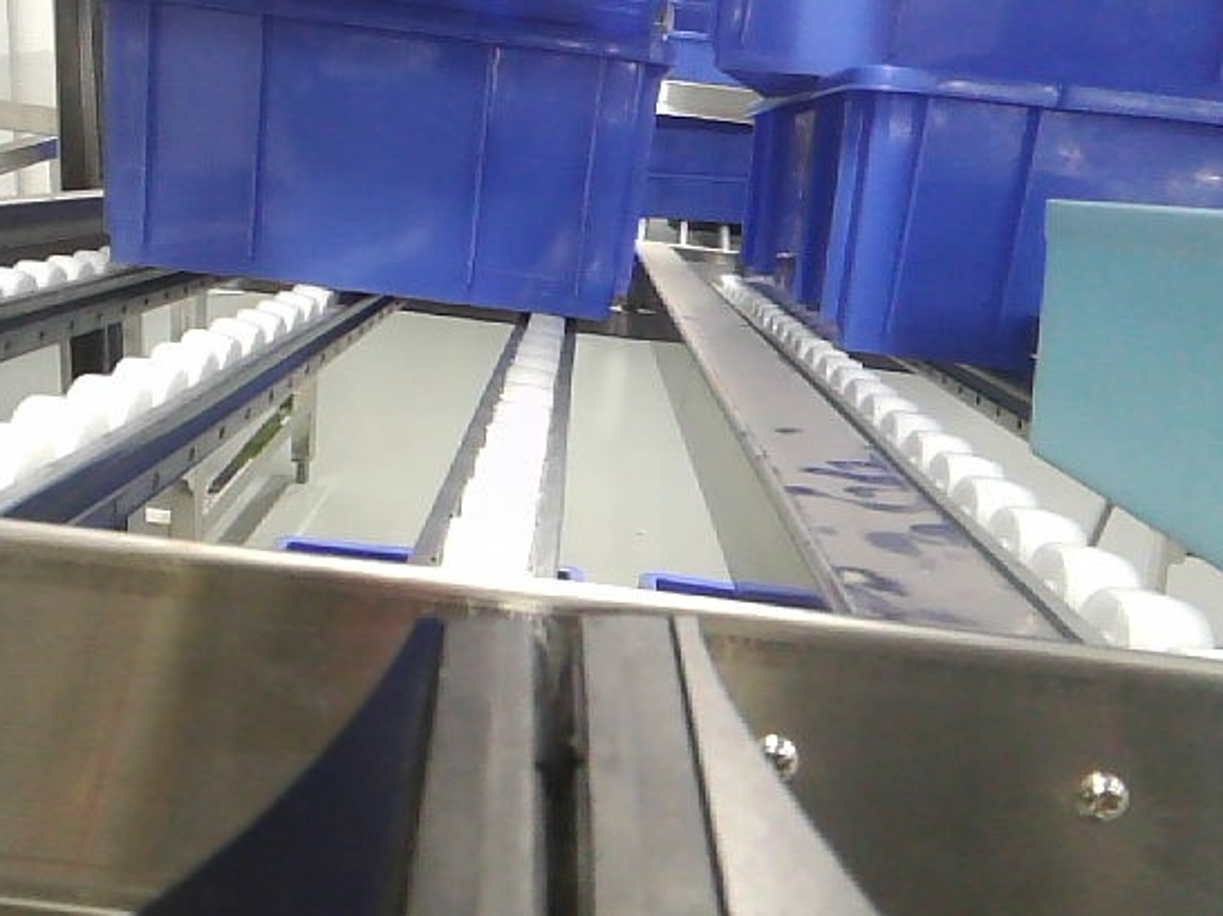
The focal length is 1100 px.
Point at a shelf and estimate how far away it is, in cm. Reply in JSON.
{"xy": [751, 424], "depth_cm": 45.3}
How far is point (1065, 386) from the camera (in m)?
0.47
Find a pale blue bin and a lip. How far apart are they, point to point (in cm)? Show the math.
Pale blue bin: at (1168, 368), depth ≈ 39.0 cm
Lip: at (135, 715), depth ≈ 19.9 cm
Difference in the image plane ≈ 30.0 cm
Depth difference = 39.0 − 19.9 = 19.1 cm
Straight-line distance = √(difference in the image plane² + depth difference²) = √(30.0² + 19.1²) = 35.6 cm
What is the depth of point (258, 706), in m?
0.20
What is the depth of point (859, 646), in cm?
19.9
